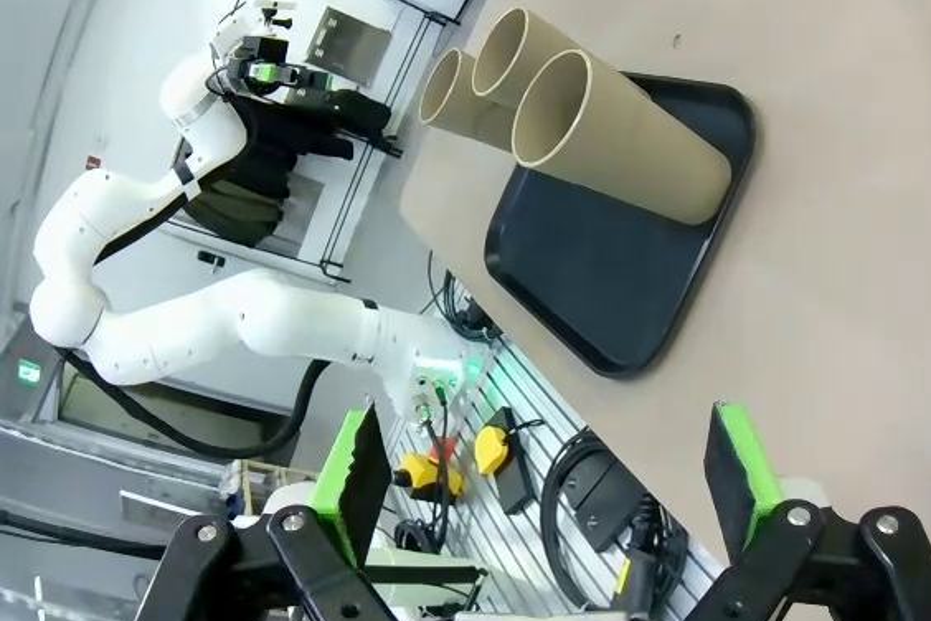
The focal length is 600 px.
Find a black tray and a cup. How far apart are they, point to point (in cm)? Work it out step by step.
Black tray: pixel (606, 271), depth ≈ 54.6 cm
Cup: pixel (591, 131), depth ≈ 36.5 cm
Difference in the image plane ≈ 9.8 cm
Depth difference = 54.6 - 36.5 = 18.1 cm
Distance = √(difference in the image plane² + depth difference²) = √(9.8² + 18.1²) = 20.6 cm
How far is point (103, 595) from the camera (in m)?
3.021
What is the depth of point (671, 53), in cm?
55.9
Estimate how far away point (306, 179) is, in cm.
405.6
